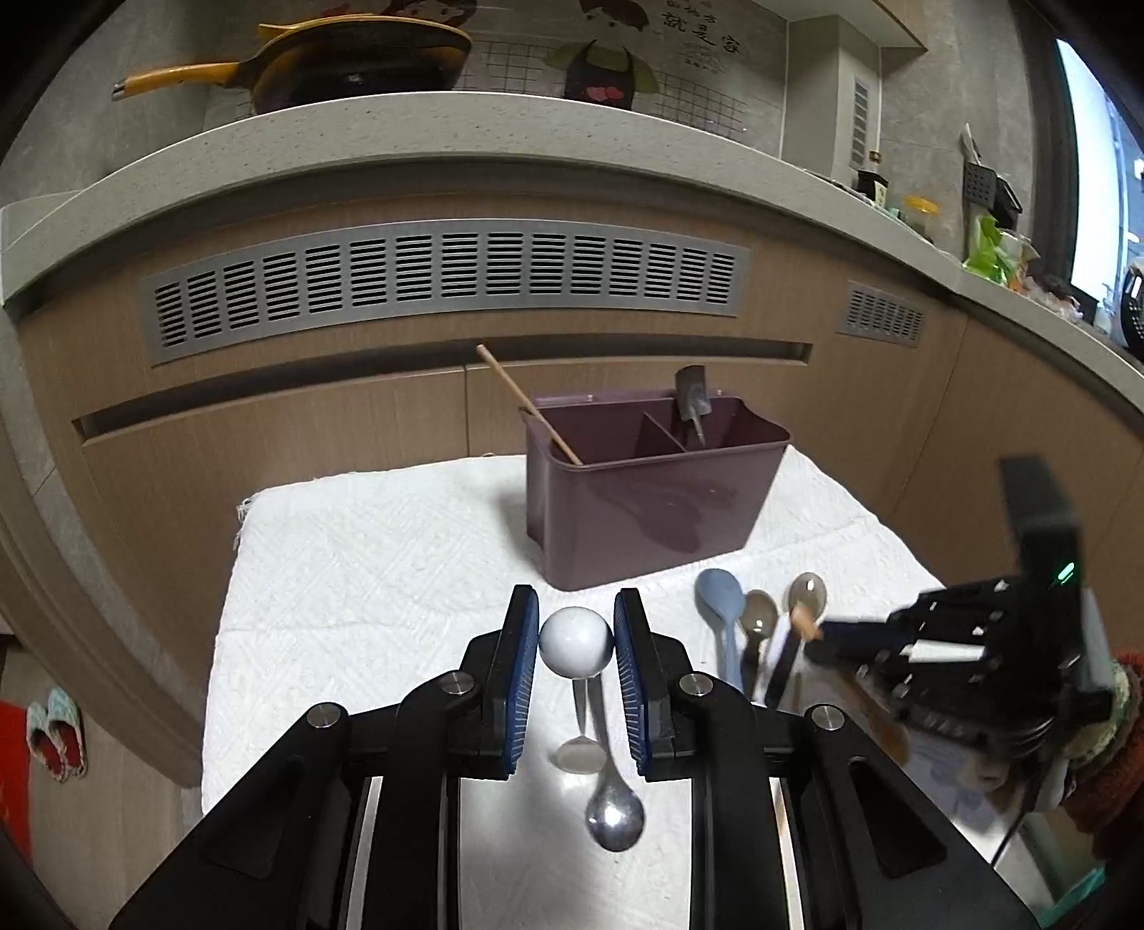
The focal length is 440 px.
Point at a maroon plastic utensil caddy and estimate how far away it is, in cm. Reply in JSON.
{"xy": [653, 501], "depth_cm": 27.4}
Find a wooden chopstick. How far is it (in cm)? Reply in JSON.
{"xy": [486, 356], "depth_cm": 27.4}
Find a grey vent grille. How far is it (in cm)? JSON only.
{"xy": [876, 315], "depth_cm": 51.6}
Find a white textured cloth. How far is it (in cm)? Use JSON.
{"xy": [363, 582], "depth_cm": 28.2}
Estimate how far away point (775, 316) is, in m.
0.457
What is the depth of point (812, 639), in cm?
20.4
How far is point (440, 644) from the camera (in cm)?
25.2
